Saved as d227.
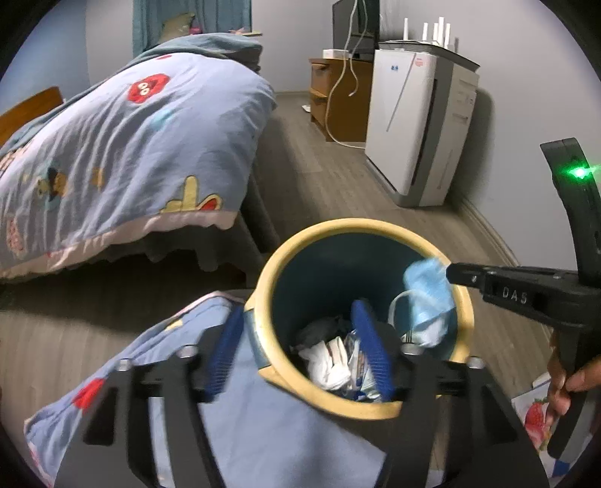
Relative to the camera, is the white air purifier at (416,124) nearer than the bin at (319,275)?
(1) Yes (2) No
2
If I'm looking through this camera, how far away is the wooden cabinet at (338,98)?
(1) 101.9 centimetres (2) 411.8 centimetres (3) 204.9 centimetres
1
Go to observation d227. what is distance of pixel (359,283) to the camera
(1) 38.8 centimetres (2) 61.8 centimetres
1
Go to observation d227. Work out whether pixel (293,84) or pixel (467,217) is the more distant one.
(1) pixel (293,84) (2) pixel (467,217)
1
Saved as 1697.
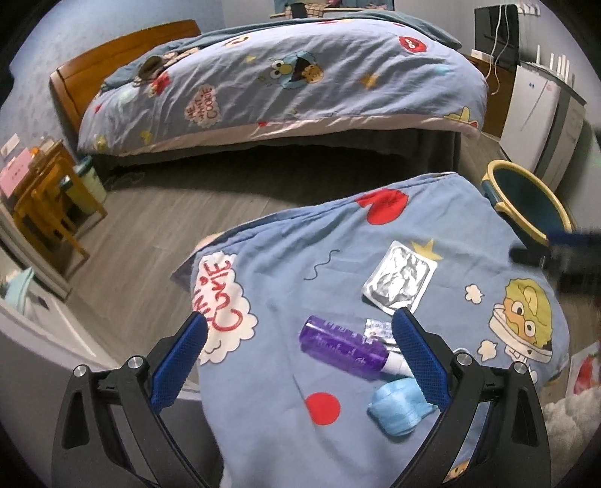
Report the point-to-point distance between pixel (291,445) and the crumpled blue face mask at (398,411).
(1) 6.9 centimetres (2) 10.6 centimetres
2
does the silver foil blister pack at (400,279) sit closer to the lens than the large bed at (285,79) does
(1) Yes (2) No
1
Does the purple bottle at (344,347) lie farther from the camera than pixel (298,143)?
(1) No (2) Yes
1
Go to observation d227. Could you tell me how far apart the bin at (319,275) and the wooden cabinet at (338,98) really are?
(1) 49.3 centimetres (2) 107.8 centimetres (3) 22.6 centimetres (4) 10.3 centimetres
2
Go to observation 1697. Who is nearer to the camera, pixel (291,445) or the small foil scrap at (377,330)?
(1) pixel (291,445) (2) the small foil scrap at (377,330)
1
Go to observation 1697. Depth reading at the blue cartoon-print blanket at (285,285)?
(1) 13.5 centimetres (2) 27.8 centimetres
2
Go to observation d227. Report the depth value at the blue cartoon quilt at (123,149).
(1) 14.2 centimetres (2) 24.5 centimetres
2
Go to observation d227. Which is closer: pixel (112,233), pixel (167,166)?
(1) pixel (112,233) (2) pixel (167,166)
2
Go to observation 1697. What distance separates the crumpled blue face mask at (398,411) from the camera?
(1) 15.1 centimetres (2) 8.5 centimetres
1
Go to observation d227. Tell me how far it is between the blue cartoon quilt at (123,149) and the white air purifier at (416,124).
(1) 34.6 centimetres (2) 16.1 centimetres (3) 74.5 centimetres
3
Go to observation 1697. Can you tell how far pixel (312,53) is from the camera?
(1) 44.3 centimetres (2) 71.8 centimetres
1
